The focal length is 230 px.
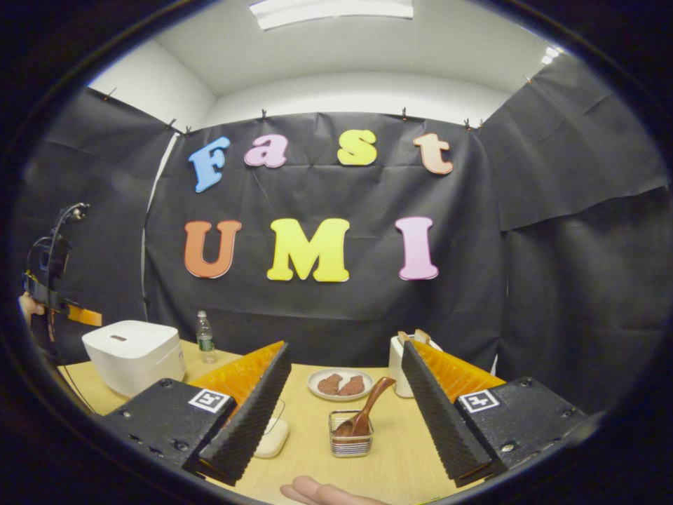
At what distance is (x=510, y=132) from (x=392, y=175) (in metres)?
0.732

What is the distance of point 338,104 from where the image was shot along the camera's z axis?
1315mm

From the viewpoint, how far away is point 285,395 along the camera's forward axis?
522 mm

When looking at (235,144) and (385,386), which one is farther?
(235,144)

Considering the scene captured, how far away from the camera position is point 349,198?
1.019m

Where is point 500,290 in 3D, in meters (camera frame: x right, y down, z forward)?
(0.760, 0.194, 0.831)

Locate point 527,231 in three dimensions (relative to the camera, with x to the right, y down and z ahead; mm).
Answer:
(811, -111, 702)

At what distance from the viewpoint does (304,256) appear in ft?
3.218

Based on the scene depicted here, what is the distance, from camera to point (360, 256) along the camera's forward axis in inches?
37.71

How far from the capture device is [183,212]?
99.7 cm

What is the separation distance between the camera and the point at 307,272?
0.965 m

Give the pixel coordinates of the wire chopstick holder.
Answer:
(350, 442)

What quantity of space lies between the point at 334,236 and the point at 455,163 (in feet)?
2.574

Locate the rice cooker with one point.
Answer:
[131,354]

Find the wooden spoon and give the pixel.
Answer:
(369,410)

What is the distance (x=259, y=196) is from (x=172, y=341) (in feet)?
2.741

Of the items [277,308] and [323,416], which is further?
[277,308]

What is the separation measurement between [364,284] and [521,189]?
2.906ft

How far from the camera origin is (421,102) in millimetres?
1252
